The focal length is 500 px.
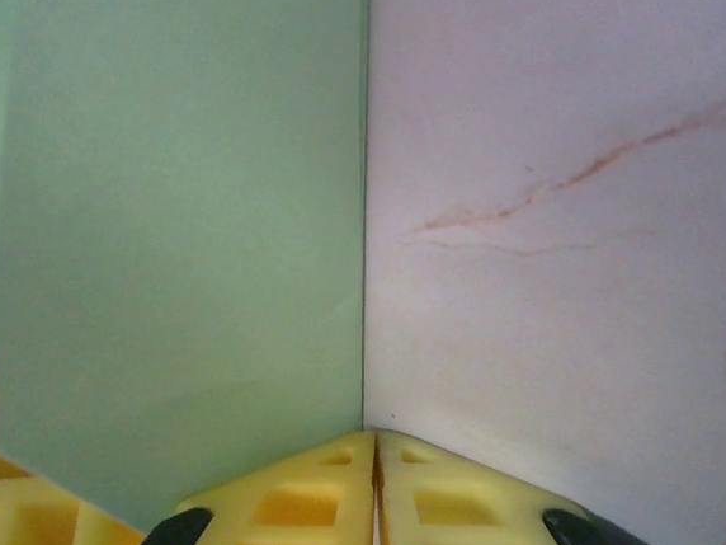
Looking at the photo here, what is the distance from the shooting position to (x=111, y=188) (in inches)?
2.32

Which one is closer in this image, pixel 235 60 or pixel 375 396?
pixel 235 60

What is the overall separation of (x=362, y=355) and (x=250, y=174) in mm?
37

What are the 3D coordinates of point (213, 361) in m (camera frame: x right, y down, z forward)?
(-0.021, 0.012, 0.069)

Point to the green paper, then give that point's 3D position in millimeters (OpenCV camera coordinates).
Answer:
(183, 226), at (-23, -6, 64)

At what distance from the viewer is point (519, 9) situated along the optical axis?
0.049 meters

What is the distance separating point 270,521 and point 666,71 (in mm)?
70

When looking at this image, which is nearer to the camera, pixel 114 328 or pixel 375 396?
pixel 114 328

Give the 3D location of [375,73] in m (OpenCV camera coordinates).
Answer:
(0.002, -0.026, 0.066)

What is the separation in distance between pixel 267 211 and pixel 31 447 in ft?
0.135

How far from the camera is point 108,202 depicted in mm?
59

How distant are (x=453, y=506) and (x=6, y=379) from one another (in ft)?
0.199

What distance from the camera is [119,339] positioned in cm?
6.2

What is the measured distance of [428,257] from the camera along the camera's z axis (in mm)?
69

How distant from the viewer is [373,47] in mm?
64

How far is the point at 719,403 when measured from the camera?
0.153ft

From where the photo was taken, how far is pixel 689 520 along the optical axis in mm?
53
